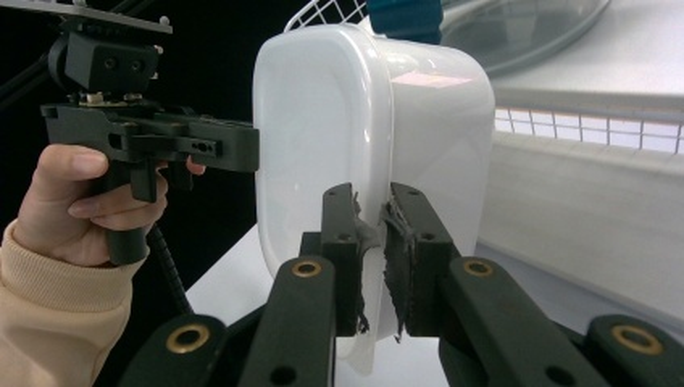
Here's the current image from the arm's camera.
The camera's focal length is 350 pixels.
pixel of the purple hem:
Not in the image
point 102,252 depth estimate:
25.2 centimetres
point 305,203 range from camera:
17.8 centimetres
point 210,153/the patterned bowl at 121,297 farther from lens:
Not in the image
